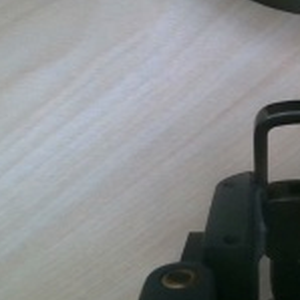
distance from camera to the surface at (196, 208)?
~16.0 cm

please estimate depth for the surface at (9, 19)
~16.5 cm

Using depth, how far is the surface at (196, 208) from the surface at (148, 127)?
~3.4 cm

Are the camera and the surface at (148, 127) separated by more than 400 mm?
no

